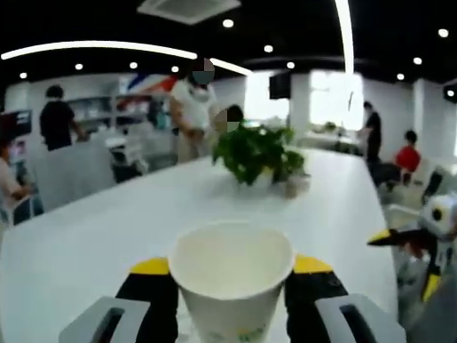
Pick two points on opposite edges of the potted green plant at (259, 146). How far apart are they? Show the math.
True size: about 21.5 cm
Edges: (256, 179), (261, 126)
Apparent size = sqrt((261 - 256)^2 + (179 - 126)^2) = 53 px
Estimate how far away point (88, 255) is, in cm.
39.3
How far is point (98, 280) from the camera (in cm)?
32.2
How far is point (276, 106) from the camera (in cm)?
496.5
